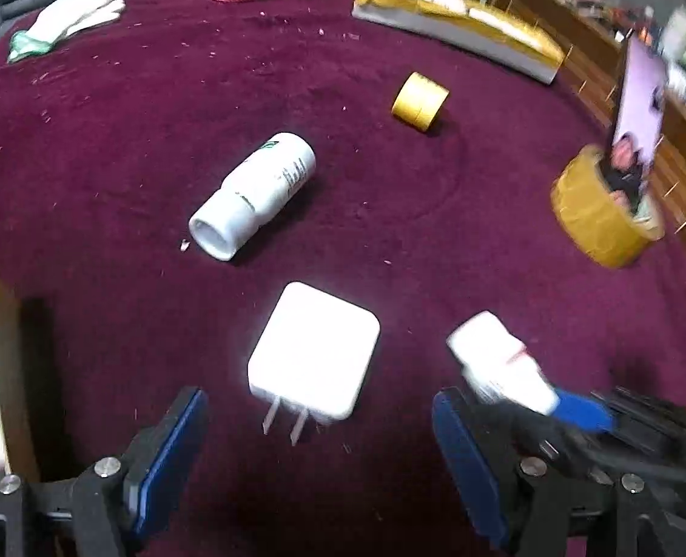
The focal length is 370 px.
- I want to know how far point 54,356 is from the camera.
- 0.142 m.
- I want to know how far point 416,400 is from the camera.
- 0.174 m.
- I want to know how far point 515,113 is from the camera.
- 0.353 m.
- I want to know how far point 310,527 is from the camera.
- 0.134 m.
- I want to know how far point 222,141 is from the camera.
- 0.235 m.
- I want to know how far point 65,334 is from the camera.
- 0.149 m.
